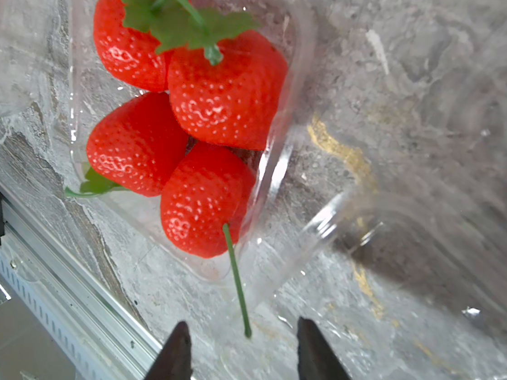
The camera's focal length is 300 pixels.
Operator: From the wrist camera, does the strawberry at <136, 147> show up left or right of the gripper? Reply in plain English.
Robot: Horizontally, the strawberry at <136, 147> is offset from the gripper to the left.
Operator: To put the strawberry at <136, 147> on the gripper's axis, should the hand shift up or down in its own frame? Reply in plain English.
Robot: To aim directly at the strawberry at <136, 147>, the end effector must shift, in its own frame, up.
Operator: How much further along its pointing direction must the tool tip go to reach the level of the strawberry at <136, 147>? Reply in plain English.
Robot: Along the gripper's pointing direction, the strawberry at <136, 147> lies ahead of the fingertips by 4.6 cm.
